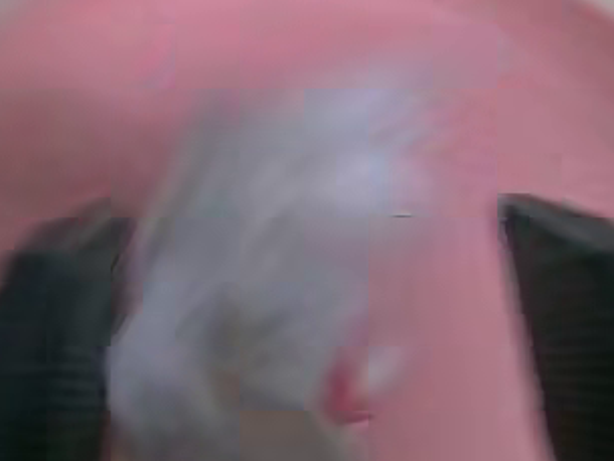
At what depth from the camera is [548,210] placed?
9.8 cm

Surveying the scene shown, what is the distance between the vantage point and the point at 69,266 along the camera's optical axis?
79 mm

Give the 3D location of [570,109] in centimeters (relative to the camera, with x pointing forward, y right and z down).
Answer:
(22.8, 7.3, -3.4)

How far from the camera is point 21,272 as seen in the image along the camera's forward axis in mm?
78

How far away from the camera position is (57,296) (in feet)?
0.243

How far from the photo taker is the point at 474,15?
0.237 m

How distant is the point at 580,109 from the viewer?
228 millimetres

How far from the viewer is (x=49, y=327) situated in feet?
0.230

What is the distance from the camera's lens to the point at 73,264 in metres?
0.079

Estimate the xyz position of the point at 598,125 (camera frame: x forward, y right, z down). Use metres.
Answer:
(0.225, 0.080, -0.029)

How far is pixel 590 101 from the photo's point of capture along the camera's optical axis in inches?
9.02
